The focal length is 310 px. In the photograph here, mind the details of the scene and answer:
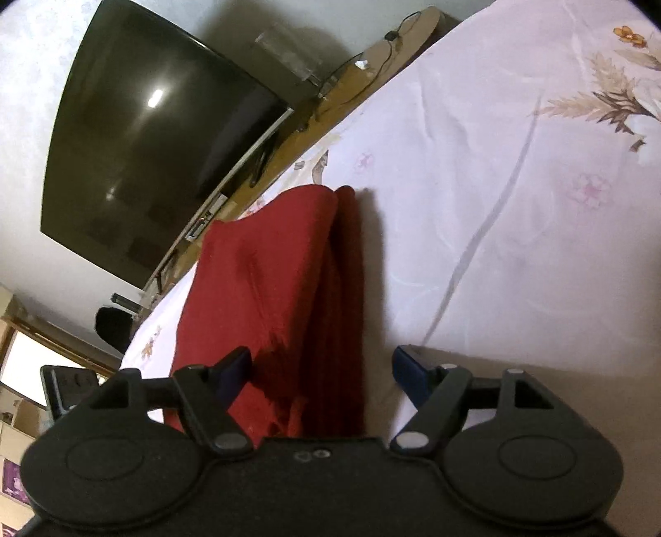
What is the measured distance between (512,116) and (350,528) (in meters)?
0.221

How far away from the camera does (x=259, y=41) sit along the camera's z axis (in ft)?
2.146

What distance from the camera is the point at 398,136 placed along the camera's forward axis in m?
0.239

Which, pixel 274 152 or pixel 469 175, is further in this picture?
pixel 274 152

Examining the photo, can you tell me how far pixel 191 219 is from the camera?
1051mm

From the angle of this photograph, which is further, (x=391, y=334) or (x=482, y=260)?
(x=391, y=334)

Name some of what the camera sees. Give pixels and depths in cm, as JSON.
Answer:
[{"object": "dark television", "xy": [157, 136], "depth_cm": 77.0}]

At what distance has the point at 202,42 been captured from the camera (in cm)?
55.6

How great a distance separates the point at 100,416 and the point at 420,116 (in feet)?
0.923

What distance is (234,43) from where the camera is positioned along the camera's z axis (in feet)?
2.462

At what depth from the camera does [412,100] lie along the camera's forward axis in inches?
9.78

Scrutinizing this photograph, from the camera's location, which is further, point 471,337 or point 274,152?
point 274,152

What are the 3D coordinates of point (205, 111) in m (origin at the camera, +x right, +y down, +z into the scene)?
(-0.335, -0.484, 0.728)

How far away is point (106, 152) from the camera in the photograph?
77.8cm

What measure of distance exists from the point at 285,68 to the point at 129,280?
1.206 meters

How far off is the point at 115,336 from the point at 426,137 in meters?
2.675

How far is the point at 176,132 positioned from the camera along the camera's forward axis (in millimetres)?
771

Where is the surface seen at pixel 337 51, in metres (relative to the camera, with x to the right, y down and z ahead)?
(0.043, -0.752, 0.790)
